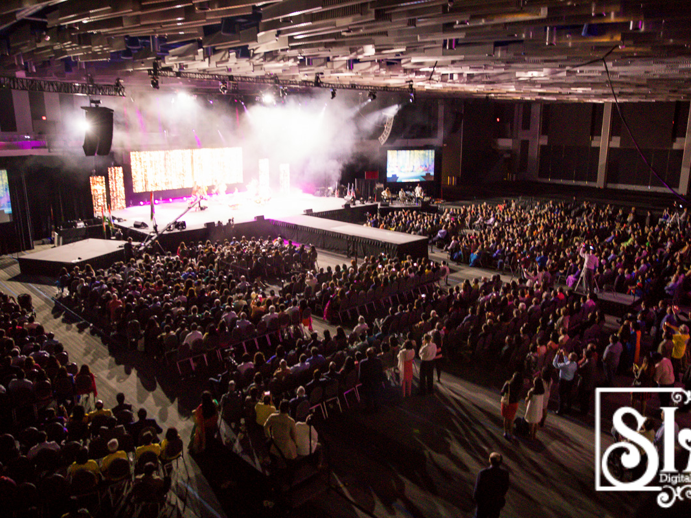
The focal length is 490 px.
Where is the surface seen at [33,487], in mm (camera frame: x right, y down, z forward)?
(-3212, 2357, 5071)

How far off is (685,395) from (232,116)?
995 inches

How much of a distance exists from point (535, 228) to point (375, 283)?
30.8 ft

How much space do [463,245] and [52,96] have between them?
1830 cm

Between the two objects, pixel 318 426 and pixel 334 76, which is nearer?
pixel 318 426

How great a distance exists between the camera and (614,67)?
36.7ft

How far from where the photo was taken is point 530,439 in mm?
7444

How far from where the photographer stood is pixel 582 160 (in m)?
35.7

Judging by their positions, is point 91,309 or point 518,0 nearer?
point 518,0

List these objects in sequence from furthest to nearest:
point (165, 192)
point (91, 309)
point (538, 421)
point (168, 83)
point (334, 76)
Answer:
1. point (165, 192)
2. point (168, 83)
3. point (334, 76)
4. point (91, 309)
5. point (538, 421)

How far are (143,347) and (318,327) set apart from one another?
403 cm

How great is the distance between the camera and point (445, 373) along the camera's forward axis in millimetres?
9712

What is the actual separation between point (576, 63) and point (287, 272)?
1024cm

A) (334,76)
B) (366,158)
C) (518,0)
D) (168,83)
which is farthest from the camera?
(366,158)

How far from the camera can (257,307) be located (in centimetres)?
1056

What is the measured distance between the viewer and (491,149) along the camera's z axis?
39.1 metres

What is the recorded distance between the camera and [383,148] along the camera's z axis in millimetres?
31342

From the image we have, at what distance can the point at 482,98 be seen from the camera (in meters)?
31.8

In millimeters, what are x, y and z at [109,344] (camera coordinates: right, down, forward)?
(-5188, 1884, 10805)

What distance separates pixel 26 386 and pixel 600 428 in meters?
8.71

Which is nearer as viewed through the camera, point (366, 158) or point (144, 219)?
point (144, 219)

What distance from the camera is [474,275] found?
16.9 m

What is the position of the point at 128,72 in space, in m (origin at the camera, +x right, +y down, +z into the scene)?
(-6.61, -5.69, 15.00)
